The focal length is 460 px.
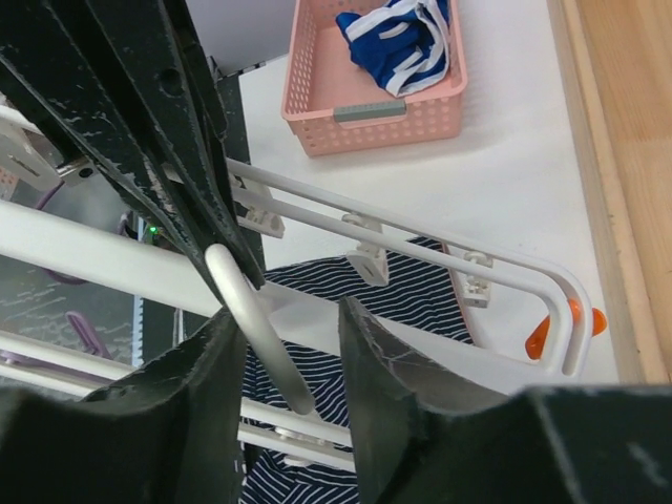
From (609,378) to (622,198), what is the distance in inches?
6.16

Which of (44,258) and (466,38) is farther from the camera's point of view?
(466,38)

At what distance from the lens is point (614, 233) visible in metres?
0.41

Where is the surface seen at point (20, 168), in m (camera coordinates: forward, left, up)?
(0.227, 0.169, 0.045)

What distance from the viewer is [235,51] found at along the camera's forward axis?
782mm

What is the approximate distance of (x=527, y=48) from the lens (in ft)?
2.00

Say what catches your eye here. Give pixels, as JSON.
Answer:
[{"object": "orange clip", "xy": [539, 334]}]

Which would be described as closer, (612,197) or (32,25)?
(32,25)

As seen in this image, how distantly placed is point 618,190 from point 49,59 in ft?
1.48

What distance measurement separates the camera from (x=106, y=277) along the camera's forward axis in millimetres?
199

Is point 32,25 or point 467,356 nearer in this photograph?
point 32,25

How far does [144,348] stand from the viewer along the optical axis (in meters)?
0.51

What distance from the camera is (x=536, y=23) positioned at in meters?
0.63

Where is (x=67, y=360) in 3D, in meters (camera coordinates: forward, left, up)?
(0.199, 0.125, -0.051)

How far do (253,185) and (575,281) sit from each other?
17.6 centimetres

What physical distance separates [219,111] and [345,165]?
38.9 cm

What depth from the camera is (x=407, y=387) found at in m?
0.08

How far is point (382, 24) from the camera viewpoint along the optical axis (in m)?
0.58
